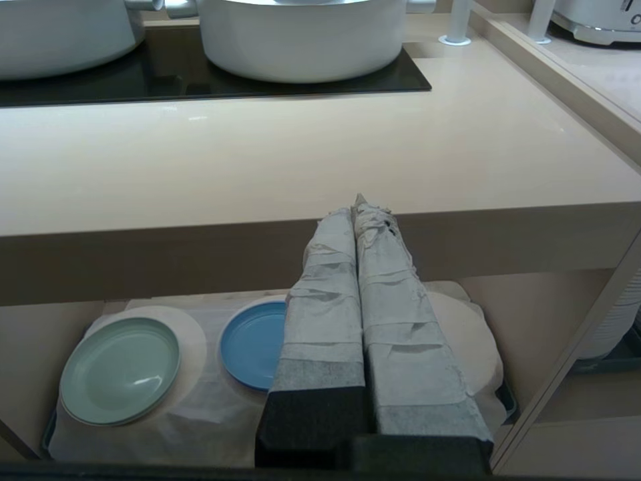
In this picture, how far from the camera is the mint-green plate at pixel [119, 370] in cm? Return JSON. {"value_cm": 72.6}
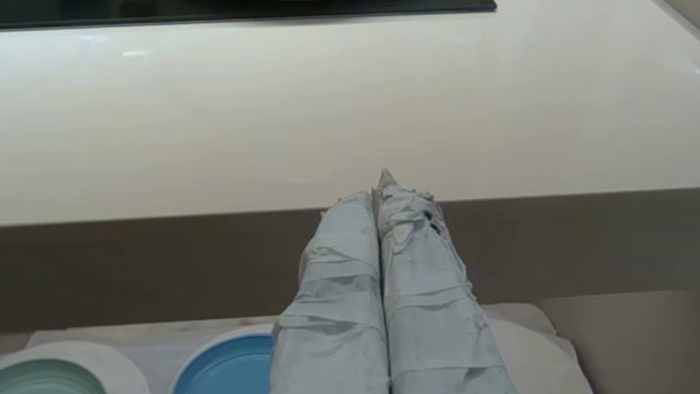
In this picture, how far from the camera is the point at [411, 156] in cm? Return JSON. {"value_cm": 43.1}
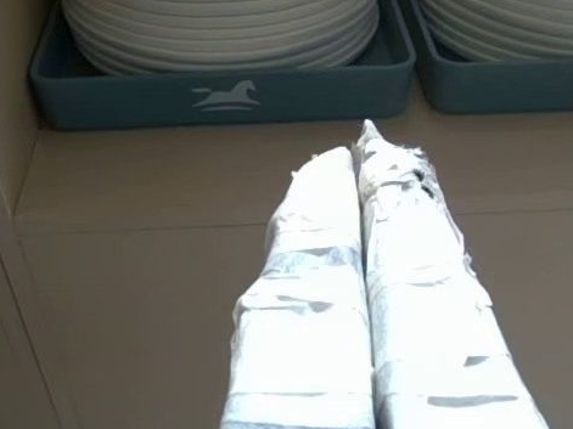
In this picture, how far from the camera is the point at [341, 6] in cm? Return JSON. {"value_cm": 53.0}
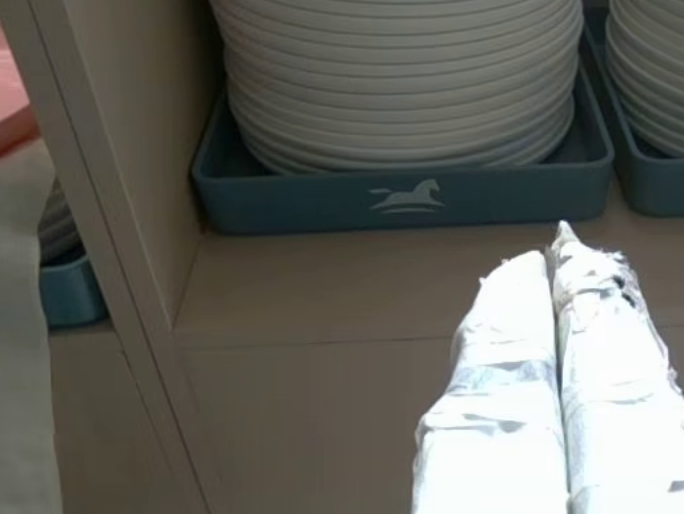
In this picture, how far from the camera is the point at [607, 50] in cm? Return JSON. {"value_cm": 57.9}
